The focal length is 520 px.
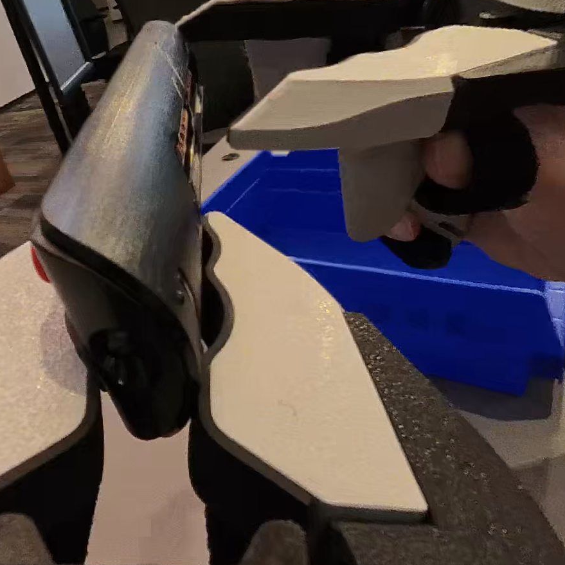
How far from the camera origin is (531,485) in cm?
36.9

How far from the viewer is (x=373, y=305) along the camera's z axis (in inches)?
16.20

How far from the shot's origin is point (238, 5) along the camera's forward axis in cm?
19.8

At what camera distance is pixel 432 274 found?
0.543m

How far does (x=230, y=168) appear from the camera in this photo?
2.760 feet

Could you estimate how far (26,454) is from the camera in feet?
0.206

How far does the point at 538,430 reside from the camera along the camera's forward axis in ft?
1.308

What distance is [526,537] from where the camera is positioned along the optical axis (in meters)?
0.072

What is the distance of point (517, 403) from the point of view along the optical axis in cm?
41.8
